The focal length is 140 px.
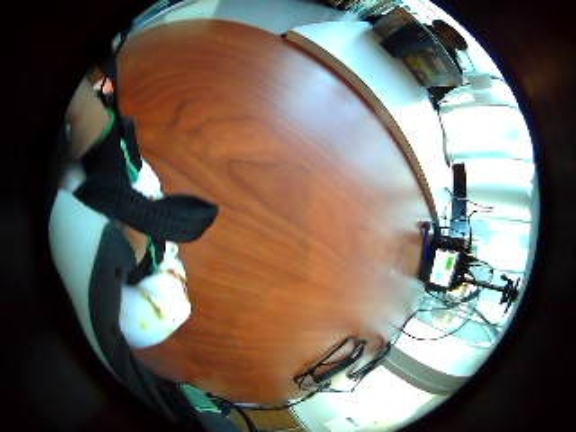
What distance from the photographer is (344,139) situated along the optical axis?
0.409ft

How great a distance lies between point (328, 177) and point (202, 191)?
10.9 centimetres

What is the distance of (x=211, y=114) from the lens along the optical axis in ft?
0.28

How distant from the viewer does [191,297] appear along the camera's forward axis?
9.2 centimetres

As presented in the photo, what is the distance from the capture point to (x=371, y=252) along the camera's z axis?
6.58 inches

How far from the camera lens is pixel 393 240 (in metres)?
0.18

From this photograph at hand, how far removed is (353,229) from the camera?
0.15 metres

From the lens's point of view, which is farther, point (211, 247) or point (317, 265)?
point (317, 265)

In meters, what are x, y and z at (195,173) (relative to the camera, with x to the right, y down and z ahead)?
(-0.074, -0.026, 0.088)

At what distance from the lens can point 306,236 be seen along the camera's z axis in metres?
0.13

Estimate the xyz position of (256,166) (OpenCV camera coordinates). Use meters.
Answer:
(-0.029, -0.033, 0.104)

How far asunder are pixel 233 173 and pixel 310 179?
6.5 cm

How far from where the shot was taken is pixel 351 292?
16.6 cm

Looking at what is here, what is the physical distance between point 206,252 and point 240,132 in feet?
0.33

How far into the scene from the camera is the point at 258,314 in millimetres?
118

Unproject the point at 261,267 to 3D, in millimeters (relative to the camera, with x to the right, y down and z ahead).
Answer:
(-27, 53, 114)

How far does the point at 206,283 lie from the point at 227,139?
4.82 inches

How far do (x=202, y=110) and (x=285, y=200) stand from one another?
105mm

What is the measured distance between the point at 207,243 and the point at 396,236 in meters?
0.26

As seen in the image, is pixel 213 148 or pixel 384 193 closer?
pixel 213 148

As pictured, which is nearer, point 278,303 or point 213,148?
point 213,148
